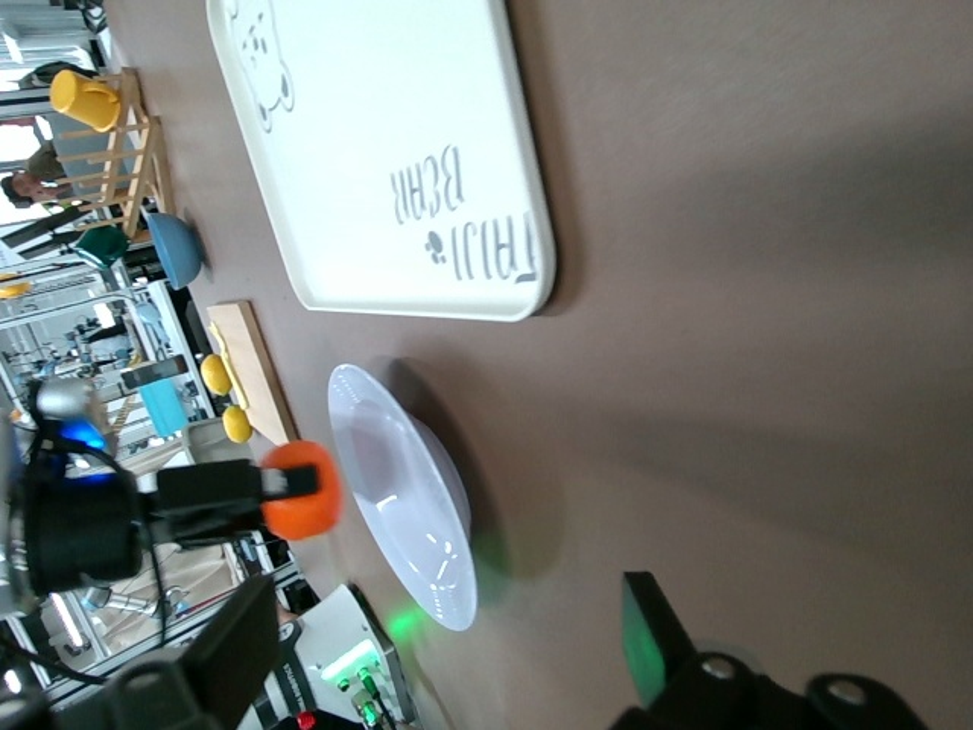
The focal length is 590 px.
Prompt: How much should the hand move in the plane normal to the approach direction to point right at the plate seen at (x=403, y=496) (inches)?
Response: Left by 2.4 inches, down by 3.6 inches

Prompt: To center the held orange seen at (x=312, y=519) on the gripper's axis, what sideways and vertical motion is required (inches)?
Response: Left by 4.9 inches, down by 3.6 inches

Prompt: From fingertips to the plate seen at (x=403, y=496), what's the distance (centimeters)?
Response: 35.8 centimeters

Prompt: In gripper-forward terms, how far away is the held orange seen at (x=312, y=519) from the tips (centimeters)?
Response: 28.3 centimeters

